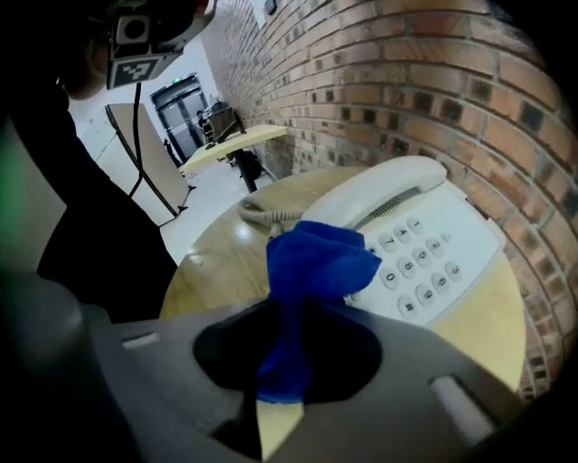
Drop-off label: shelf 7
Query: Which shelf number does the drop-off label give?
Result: Shelf 7
Query: how far is it the surface at (410, 268) to the surface at (388, 263)
Roughly is fine.
Result: 2 cm.
Query: which is deeper the surface at (244, 233) or the cleaning cloth at pixel (316, 263)
Result: The surface at (244, 233).
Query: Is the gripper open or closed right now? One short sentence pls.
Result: The gripper is closed on a blue cloth.
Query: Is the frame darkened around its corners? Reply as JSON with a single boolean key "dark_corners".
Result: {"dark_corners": true}
Query: From the camera, how far is the surface at (188, 194)? Roughly is fine.
Result: 210 cm.
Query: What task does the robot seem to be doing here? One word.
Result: Wiping
Query: Estimate how far from the lens the surface at (410, 268) is. Roughly is fine.
Result: 9 cm.
